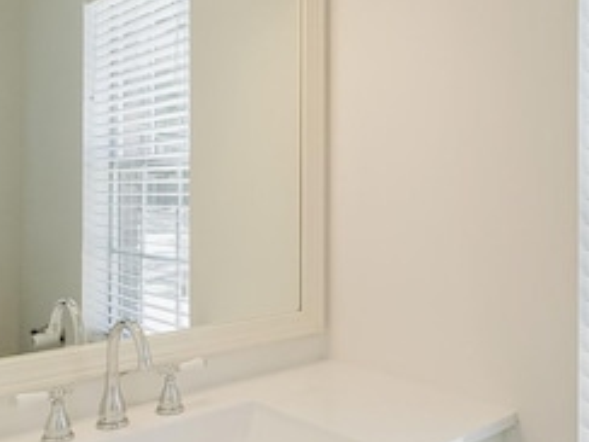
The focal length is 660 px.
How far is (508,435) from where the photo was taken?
50.6 inches

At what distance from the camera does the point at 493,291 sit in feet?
4.31

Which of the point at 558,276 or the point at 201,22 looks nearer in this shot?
the point at 558,276

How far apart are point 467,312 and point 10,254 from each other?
0.89m

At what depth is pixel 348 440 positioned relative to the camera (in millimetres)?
1215

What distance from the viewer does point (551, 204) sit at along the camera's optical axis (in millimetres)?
1194

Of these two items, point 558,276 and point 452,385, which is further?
point 452,385

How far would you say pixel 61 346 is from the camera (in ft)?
4.41

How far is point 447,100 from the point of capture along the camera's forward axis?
4.53 ft

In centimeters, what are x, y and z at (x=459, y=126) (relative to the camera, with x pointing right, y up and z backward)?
(36, 20, -136)

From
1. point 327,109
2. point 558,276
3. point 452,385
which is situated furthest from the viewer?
point 327,109

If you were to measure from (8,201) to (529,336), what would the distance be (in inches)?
39.8

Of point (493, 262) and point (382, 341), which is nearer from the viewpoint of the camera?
point (493, 262)

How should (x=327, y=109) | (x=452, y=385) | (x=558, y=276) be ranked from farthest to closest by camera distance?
1. (x=327, y=109)
2. (x=452, y=385)
3. (x=558, y=276)

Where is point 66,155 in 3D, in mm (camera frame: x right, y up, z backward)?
(-429, 131, -1352)

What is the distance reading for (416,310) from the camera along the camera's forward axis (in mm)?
1487

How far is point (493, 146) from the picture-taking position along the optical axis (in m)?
1.29

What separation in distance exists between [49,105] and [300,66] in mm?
601

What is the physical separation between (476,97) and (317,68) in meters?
0.49

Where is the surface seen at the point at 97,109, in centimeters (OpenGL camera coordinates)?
(-38, 23, -138)

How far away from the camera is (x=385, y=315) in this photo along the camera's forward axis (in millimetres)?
1568

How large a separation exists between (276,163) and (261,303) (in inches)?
13.4

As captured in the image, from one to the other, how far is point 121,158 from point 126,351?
391mm
